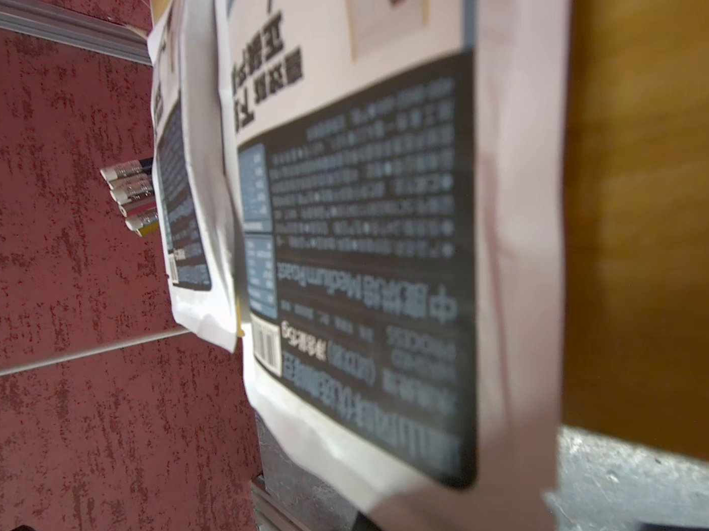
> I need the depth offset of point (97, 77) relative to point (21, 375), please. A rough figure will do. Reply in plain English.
0.09 m.
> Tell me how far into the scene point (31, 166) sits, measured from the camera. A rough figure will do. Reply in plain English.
Approximately 0.54 m.
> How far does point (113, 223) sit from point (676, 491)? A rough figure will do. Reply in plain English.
About 0.71 m.
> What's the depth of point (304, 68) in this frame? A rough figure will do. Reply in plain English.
Looks like 0.07 m.
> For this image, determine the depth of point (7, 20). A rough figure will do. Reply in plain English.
Approximately 0.54 m.
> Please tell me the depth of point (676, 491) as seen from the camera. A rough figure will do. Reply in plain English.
Maybe 0.15 m.
